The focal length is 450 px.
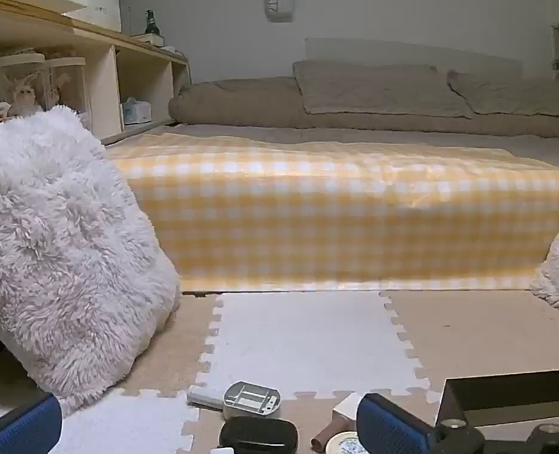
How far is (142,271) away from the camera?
0.592m

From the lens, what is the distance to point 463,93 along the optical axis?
1.935m

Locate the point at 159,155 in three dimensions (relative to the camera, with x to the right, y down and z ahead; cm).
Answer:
(-20.0, -12.6, 73.9)

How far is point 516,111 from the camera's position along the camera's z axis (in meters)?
1.784

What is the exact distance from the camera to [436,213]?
722 millimetres

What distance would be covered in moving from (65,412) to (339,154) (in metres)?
0.611

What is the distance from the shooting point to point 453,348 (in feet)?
1.957

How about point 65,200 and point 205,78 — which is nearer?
point 65,200

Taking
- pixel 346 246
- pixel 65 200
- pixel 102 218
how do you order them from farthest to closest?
pixel 346 246
pixel 102 218
pixel 65 200

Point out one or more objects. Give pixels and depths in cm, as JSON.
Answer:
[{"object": "grey-white clip case", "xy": [251, 399], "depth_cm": 47.1}, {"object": "black case", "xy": [258, 440], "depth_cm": 39.4}]

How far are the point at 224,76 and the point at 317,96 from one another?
0.520m

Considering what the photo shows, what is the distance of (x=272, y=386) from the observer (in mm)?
524

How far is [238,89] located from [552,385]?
1682 mm

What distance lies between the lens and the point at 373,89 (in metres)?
1.844

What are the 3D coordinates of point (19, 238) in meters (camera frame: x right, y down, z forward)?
(-0.283, 0.005, 0.433)

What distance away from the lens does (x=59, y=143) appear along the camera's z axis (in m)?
0.546

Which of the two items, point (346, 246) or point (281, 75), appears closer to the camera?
point (346, 246)

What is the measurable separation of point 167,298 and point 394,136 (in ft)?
4.307
